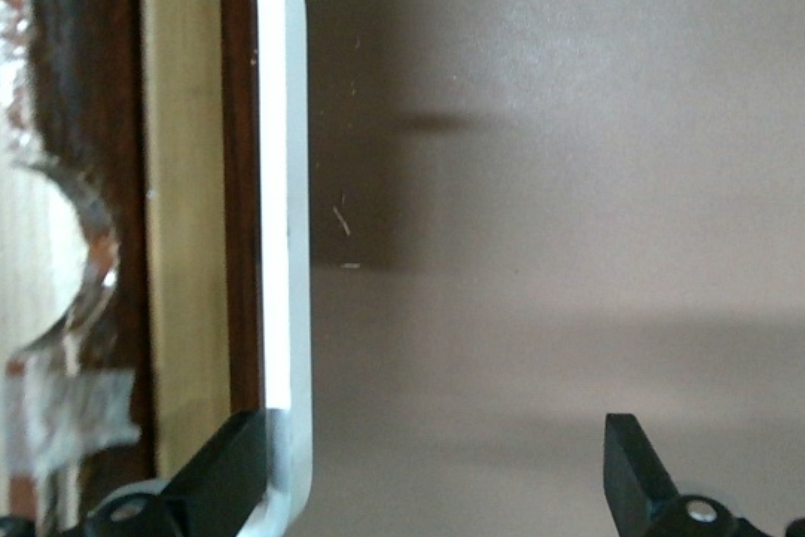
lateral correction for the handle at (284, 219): Left.
